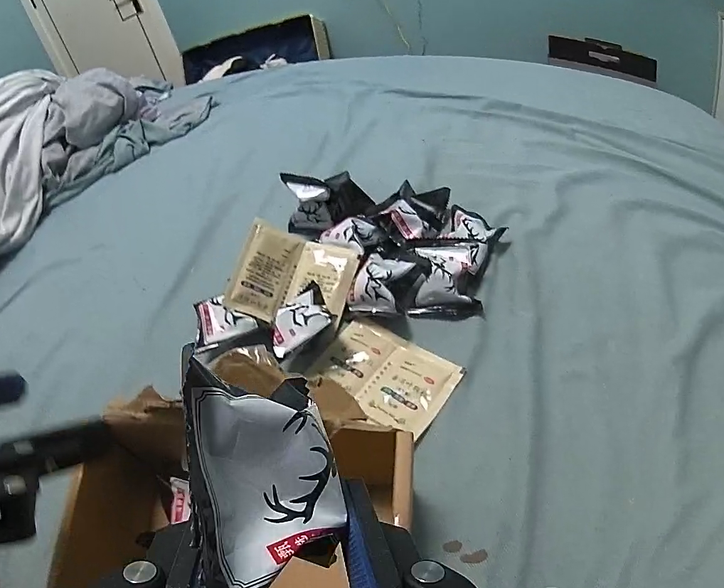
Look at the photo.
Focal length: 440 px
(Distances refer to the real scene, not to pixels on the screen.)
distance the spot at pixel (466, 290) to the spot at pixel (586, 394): 12.0 cm.
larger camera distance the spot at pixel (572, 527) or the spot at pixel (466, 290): The spot at pixel (466, 290).
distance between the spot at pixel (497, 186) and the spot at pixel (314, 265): 22.5 cm.
